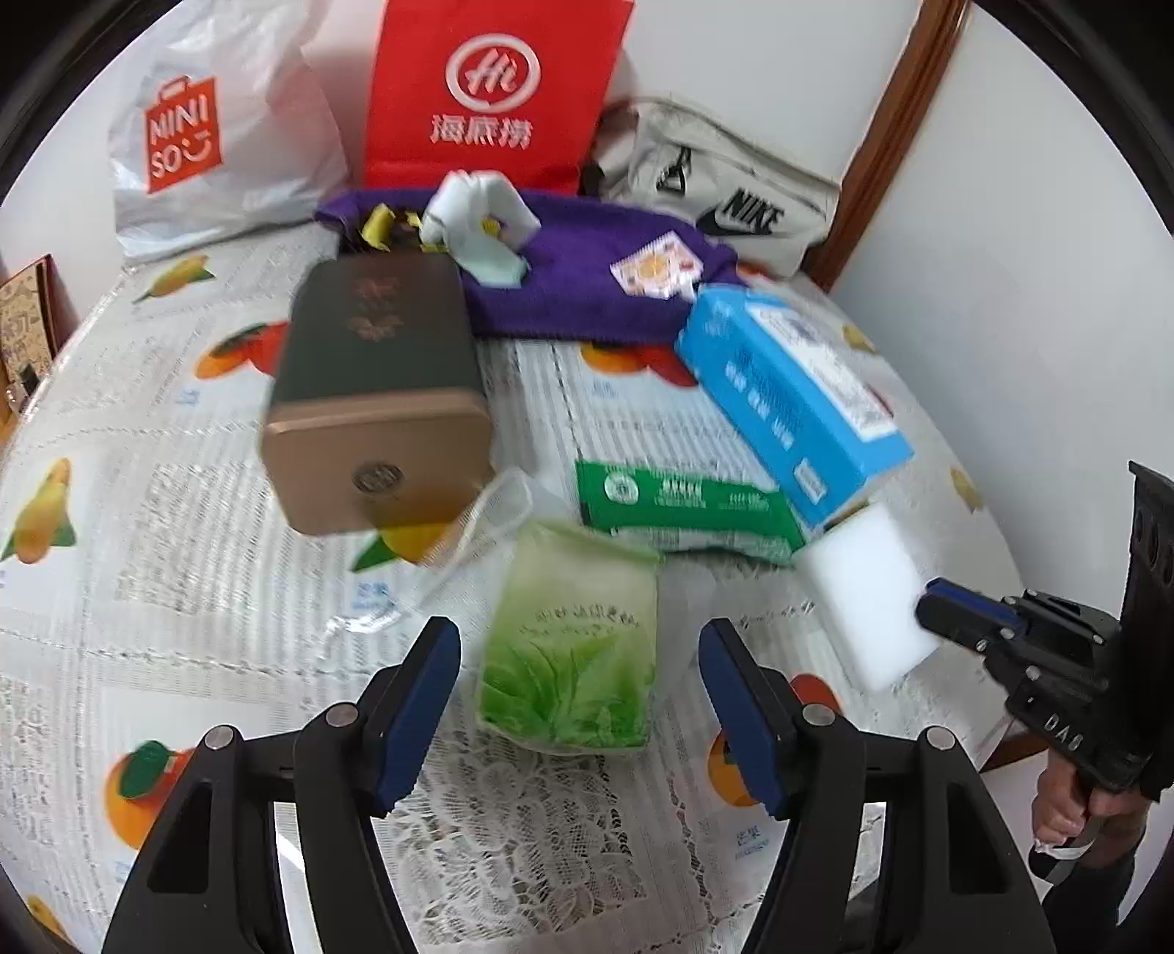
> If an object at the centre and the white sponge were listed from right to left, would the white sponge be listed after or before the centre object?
before
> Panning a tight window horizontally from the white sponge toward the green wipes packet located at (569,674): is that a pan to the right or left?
left
